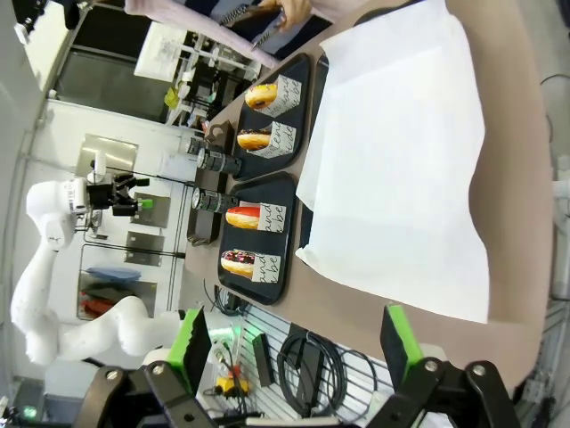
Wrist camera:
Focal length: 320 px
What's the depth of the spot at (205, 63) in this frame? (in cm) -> 237.5 centimetres
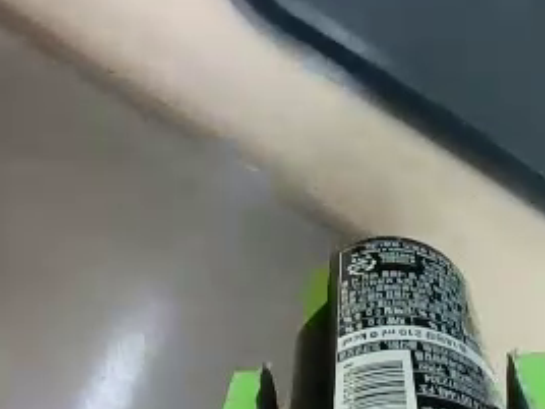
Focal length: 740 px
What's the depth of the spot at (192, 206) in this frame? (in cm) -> 35.5 centimetres
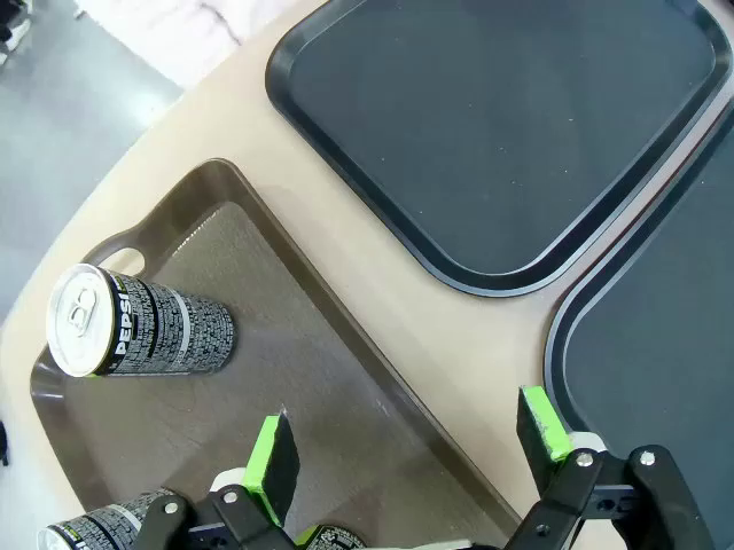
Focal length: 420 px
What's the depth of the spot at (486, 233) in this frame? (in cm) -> 23.9 centimetres
